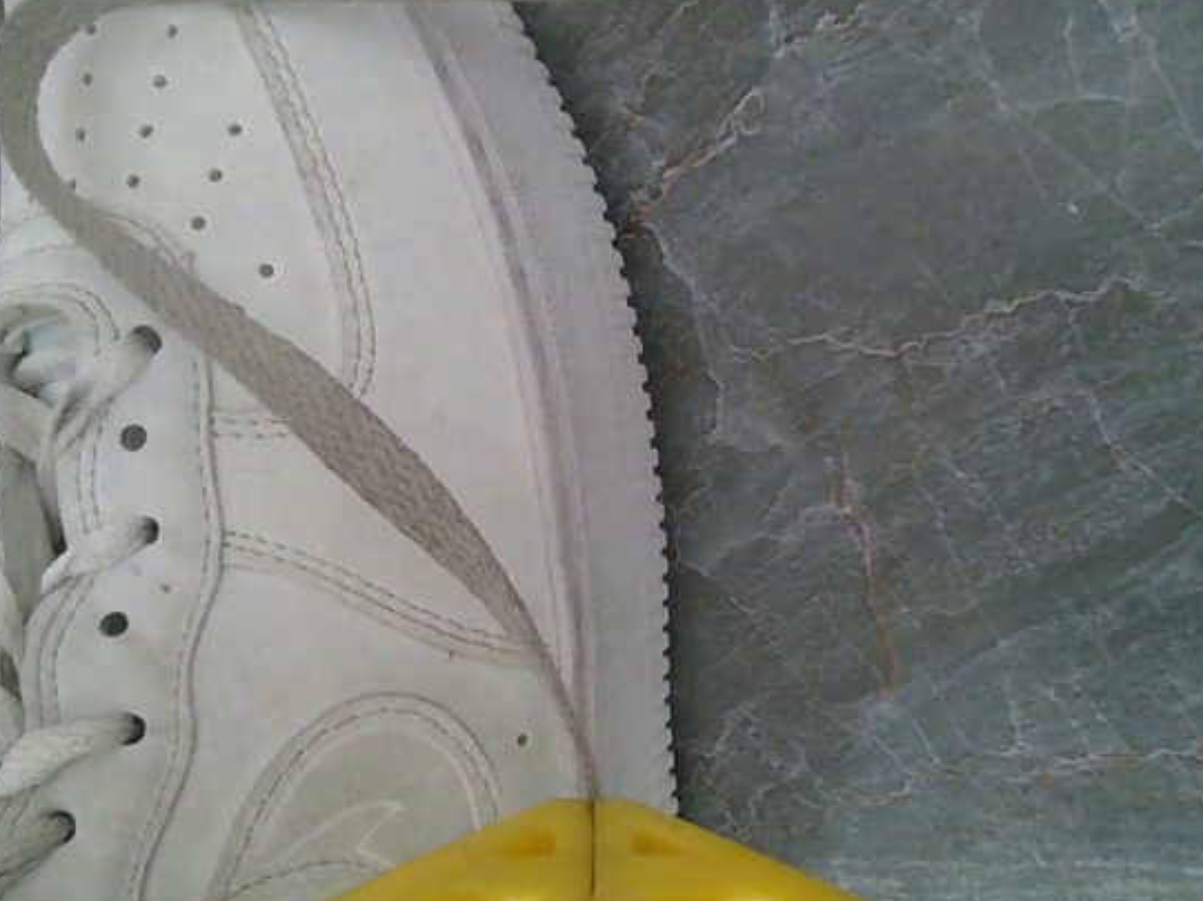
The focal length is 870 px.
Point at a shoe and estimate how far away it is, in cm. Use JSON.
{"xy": [321, 588], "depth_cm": 12.1}
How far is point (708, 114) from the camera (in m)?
0.141
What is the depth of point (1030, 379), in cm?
12.7
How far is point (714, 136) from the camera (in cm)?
14.1
